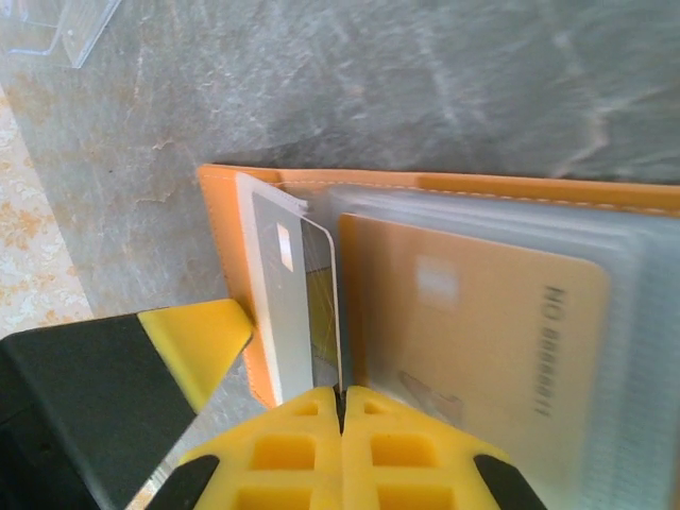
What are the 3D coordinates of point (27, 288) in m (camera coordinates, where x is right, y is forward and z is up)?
(-0.378, 0.490, -0.044)

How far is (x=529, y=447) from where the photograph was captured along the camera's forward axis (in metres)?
0.077

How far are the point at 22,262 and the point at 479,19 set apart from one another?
583 mm

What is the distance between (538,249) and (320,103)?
2.46 inches

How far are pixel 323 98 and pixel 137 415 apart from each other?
0.100 metres

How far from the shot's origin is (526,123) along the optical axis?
0.069 m

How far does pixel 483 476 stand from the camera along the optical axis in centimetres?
5.7

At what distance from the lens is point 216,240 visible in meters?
0.168

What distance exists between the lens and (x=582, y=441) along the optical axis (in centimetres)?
6.8

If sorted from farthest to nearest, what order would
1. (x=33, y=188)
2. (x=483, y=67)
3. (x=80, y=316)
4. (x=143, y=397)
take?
(x=80, y=316)
(x=33, y=188)
(x=143, y=397)
(x=483, y=67)

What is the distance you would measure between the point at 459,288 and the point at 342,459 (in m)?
0.037

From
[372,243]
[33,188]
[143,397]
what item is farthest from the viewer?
[33,188]

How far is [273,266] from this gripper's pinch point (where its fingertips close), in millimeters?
47

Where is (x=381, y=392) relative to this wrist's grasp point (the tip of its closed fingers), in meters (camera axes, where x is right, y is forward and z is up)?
(0.009, 0.013, -0.001)

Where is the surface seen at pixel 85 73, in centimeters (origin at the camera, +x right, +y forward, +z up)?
(-14.0, 22.2, 9.6)

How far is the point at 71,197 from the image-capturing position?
35.4 centimetres

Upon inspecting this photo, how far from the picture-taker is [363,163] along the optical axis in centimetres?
9.8

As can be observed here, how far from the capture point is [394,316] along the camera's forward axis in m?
0.095

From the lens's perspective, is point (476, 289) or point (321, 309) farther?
point (321, 309)

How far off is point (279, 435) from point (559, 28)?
7.7 centimetres

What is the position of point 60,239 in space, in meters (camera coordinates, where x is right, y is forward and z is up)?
(-0.350, 0.507, 0.015)

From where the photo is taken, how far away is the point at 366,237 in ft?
0.312

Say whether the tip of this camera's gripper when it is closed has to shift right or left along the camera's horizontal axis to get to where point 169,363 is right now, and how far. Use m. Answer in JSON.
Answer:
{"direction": "left", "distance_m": 0.052}

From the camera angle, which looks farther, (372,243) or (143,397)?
(143,397)

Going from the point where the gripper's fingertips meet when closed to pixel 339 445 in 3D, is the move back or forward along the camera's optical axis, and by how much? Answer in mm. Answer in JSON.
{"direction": "back", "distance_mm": 28}

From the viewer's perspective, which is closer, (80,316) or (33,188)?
(33,188)
